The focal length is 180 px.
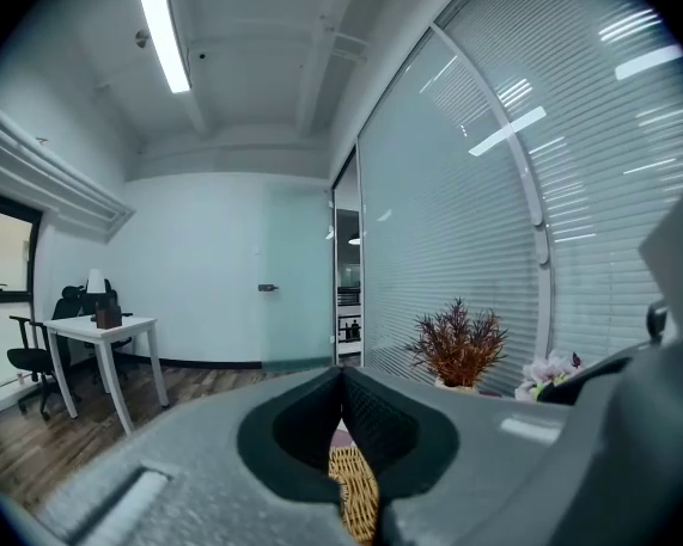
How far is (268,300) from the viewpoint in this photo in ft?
6.614

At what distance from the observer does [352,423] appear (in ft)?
0.267

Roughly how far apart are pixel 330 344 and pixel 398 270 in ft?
5.241

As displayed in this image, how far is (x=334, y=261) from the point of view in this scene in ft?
7.448

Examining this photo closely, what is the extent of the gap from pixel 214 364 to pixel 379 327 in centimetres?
205.8

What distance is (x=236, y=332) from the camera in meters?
1.890

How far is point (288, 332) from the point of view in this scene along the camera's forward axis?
204.4 cm

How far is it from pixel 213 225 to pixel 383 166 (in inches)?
79.00

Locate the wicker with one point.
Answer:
(357, 500)

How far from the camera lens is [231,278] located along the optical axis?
1926 millimetres

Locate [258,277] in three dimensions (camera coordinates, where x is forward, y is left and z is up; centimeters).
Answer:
(201.2, 96.7, -5.0)

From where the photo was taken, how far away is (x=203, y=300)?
1817 millimetres

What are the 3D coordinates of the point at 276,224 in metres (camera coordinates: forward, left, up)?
(2.121, 0.789, 0.607)

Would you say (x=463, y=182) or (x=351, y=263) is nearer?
(x=463, y=182)

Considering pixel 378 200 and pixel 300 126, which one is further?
pixel 300 126

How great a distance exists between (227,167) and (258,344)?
2338mm

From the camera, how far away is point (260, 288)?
6.353ft

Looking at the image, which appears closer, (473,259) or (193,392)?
(473,259)
